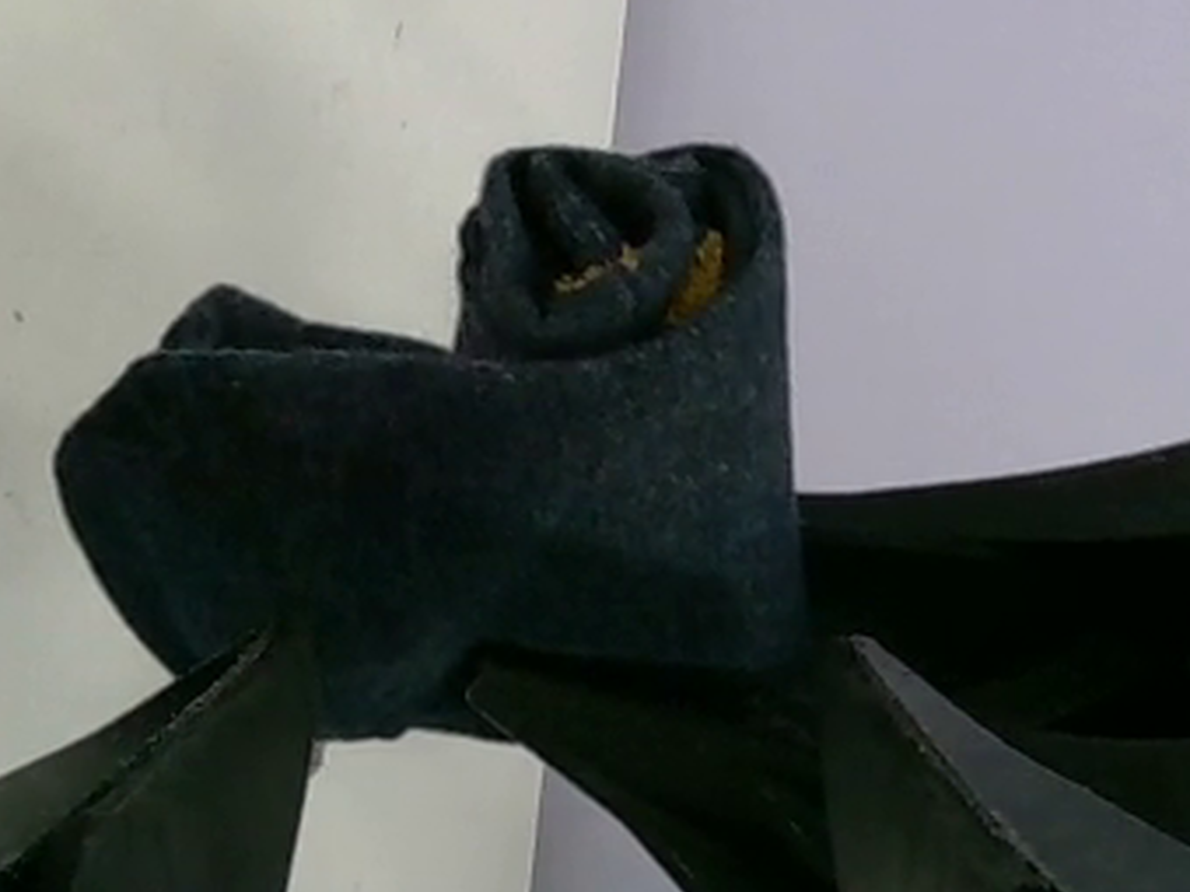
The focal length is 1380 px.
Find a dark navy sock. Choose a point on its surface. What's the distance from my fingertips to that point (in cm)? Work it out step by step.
Where the fingertips would meet: pixel (563, 658), depth ≈ 14.9 cm
Dark navy sock: pixel (565, 484), depth ≈ 14.1 cm
Ahead = object depth - fingertip depth = 14.1 - 14.9 = -0.8 cm
Right of the fingertips ≈ 0.0 cm
Down from the fingertips ≈ -1.9 cm
Distance = sqrt(ahead^2 + right^2 + down^2) = sqrt((-0.8)^2 + 0.0^2 + (-1.9)^2) = 2.1 cm
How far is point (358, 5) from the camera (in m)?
0.424
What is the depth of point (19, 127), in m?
0.282
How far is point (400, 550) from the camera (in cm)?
14.8
